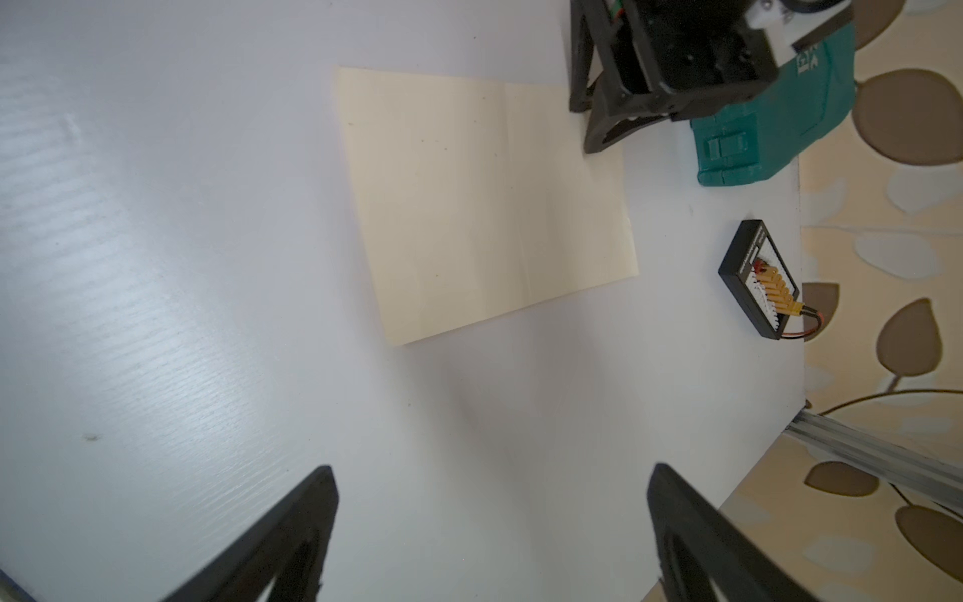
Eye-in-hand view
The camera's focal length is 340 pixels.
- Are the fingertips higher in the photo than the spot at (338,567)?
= yes
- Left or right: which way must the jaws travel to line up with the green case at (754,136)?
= right
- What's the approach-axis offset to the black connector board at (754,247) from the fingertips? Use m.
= 0.289
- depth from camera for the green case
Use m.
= 0.284
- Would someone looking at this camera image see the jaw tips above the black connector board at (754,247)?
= no
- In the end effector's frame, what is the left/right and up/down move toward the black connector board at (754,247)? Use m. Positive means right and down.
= (0.287, 0.031)
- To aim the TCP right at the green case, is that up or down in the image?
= up
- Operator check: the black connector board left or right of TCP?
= right
